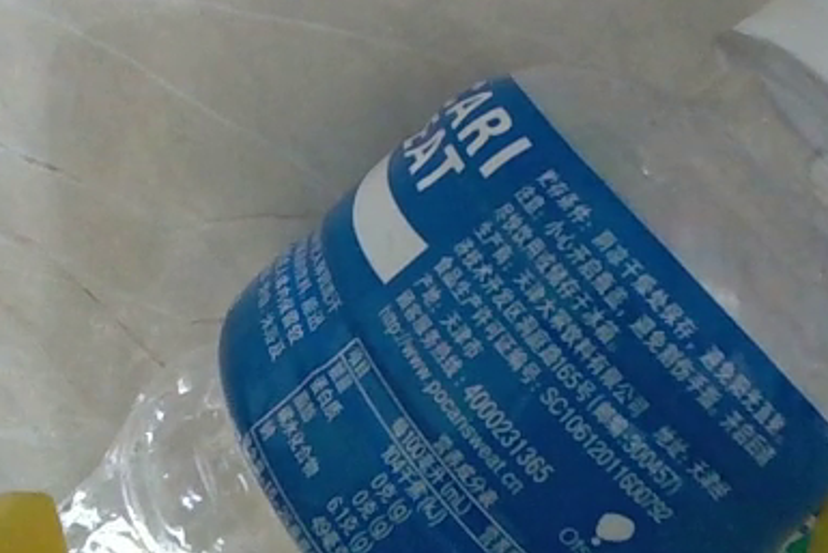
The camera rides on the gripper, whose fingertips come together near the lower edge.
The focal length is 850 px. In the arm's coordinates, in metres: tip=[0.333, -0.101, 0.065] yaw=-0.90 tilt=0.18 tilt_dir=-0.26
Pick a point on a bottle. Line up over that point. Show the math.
Bottle: pixel (553, 379)
Spot straight below the gripper: (435, 535)
Error right in the image ≈ 0.009 m
Error up in the image ≈ 0.026 m
Image right, in the arm's axes = (cos(yaw), sin(yaw)) = (cos(-0.90), sin(-0.90)) = (0.622, -0.783)
Image up, in the arm's axes = (-sin(yaw), cos(yaw)) = (0.783, 0.622)
Move = error right * image right + error up * image up = 0.009 * (0.622, -0.783) + 0.026 * (0.783, 0.622) = (0.026, 0.009) m
Target = tip + move = (0.333, -0.101) + (0.026, 0.009) = (0.359, -0.092) m
Length of the move = sqrt(0.026^2 + 0.009^2) = 0.028 m
Lined up before the move (within 0.02 m)? 0.028 >= 0.02, so no
